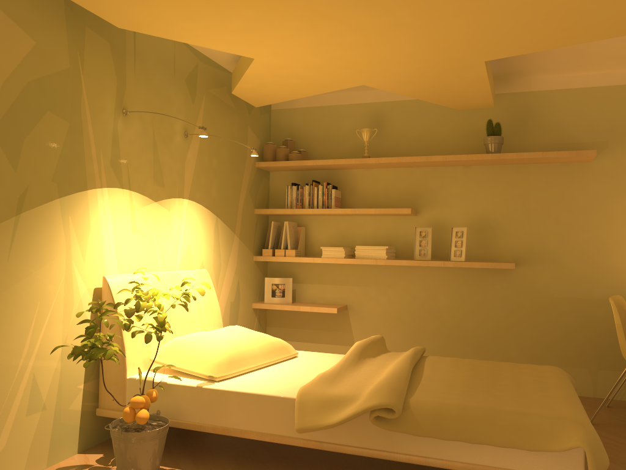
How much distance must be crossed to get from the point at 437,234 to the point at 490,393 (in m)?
2.11

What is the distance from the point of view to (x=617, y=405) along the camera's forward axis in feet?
12.4

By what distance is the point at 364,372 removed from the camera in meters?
2.80

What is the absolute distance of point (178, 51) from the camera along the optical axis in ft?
11.6

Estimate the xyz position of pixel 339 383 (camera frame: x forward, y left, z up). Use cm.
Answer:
(255, -13, -70)

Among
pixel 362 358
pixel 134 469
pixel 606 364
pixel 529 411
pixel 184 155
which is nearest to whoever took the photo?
pixel 529 411

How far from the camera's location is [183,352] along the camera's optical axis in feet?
9.36

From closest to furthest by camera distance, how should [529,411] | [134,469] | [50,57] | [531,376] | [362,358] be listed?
[529,411] → [134,469] → [50,57] → [531,376] → [362,358]

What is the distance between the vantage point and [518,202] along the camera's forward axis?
4.20 meters

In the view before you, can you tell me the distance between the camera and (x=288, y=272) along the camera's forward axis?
15.8 feet

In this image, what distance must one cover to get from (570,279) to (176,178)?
116 inches

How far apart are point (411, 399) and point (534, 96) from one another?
289 centimetres

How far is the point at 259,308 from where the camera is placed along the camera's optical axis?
473 cm

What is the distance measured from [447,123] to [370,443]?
287cm

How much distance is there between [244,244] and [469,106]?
81.4 inches

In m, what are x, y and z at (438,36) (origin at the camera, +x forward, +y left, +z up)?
(2.78, -0.64, 1.02)

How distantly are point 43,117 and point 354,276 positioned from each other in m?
2.80

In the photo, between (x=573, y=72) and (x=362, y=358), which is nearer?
(x=362, y=358)

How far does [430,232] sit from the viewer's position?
427 centimetres

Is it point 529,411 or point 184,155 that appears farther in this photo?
point 184,155

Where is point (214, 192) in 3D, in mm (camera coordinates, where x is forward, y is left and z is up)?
(3974, 724, 311)

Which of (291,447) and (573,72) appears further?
(573,72)

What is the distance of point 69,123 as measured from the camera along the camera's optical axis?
265cm
